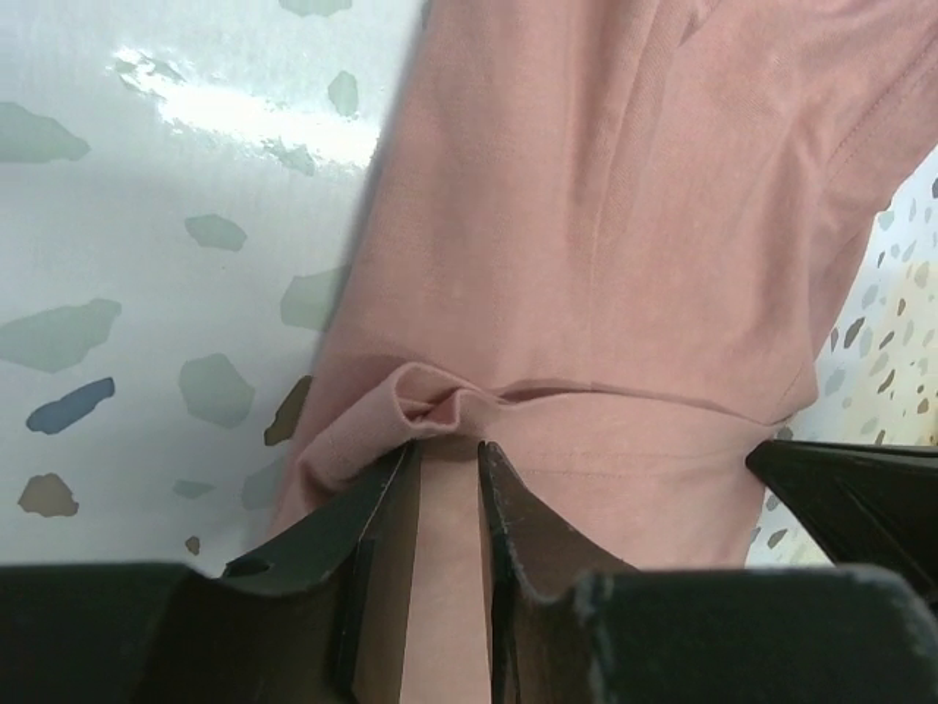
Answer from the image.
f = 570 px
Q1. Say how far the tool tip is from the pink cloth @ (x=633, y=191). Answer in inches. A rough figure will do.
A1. 4 in

